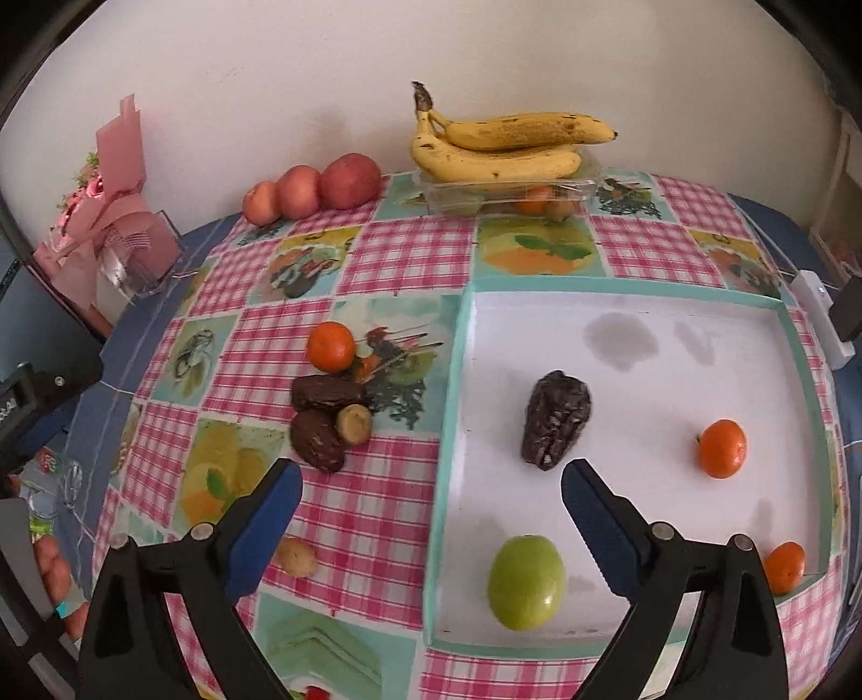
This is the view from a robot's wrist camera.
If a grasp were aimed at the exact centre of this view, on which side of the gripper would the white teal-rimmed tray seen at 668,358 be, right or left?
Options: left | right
right

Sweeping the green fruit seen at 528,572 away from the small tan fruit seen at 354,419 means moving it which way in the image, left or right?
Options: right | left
right

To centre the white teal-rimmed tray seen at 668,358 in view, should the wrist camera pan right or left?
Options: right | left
right

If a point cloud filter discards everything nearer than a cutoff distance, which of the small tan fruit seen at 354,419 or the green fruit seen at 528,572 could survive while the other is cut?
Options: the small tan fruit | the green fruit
the small tan fruit

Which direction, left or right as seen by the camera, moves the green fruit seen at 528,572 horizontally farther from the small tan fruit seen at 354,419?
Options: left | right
right

